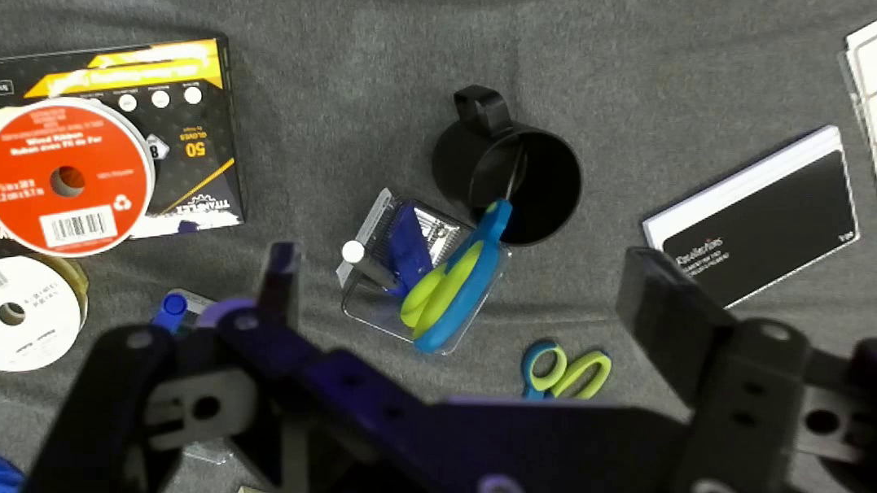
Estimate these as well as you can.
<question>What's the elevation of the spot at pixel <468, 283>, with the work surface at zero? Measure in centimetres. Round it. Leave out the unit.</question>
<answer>14</answer>
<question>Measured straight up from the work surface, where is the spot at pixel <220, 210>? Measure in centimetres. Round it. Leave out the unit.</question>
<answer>5</answer>
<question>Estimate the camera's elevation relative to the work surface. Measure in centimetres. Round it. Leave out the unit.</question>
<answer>47</answer>
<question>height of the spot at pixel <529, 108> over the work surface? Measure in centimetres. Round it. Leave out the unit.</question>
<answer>0</answer>
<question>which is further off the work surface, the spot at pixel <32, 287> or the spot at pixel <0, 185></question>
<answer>spot at pixel <0, 185></answer>
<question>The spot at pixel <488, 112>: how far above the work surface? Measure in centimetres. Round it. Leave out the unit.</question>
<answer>8</answer>
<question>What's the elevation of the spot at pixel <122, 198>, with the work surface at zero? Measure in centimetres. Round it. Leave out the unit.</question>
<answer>8</answer>
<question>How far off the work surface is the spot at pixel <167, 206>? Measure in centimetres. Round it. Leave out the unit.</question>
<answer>6</answer>
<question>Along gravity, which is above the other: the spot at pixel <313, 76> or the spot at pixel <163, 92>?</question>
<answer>spot at pixel <163, 92></answer>
